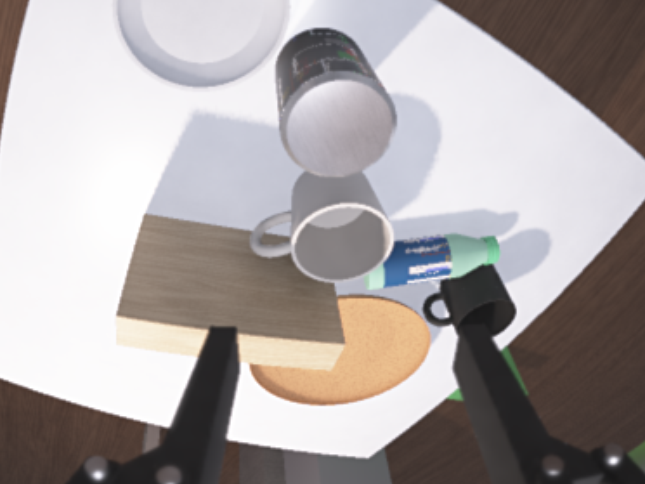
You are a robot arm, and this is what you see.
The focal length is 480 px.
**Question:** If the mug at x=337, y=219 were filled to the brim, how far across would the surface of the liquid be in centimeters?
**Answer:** About 8.1 centimetres.

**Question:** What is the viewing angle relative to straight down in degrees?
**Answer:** About 41 degrees.

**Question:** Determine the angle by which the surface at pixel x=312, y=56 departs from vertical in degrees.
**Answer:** About 0 degrees.

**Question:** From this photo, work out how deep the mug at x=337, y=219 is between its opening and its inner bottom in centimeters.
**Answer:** About 6.8 centimetres.

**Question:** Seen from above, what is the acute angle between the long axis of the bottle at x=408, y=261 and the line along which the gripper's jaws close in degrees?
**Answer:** About 4 degrees.

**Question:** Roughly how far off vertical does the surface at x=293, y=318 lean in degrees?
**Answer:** About 0 degrees.

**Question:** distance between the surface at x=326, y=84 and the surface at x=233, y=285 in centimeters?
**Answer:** About 20.6 centimetres.

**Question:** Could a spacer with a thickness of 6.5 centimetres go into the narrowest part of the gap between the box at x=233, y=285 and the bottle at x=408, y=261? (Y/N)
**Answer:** N.

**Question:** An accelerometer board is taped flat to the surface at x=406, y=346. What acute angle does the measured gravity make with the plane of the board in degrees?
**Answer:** About 64 degrees.

